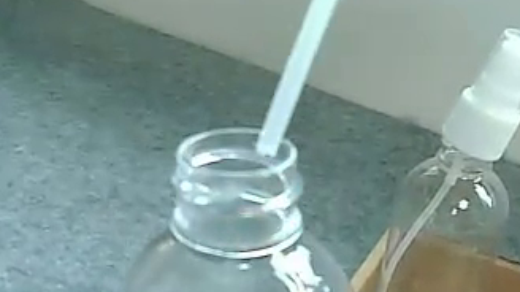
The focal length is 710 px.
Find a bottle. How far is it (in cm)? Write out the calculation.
Location: (449, 218)
Opposite edges: (408, 174), (508, 204)
Size in pixels = sqrt((508 - 408)**2 + (204 - 174)**2) = 104 px
Physical size ~ 3.8 cm
Distance from the camera = focal length * physical size / size in pixels = 710 * 3.8 / 104 = 25.9 cm
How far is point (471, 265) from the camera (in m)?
0.272
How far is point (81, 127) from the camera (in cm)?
46.8
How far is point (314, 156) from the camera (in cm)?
45.8
